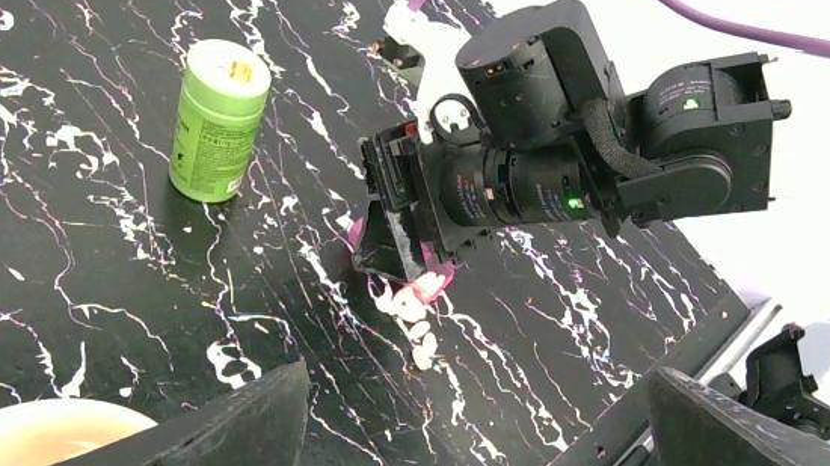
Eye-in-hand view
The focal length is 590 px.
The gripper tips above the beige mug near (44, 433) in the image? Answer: Yes.
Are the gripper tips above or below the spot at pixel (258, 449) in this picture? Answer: The gripper tips appear above the spot at pixel (258, 449) in the picture.
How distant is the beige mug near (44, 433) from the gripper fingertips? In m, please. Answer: About 0.161 m from the beige mug near (44, 433).
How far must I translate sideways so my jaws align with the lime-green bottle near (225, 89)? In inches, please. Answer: 6.1 in left, more or less.
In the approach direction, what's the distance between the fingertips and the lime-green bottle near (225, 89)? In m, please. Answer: It's 0.244 m.
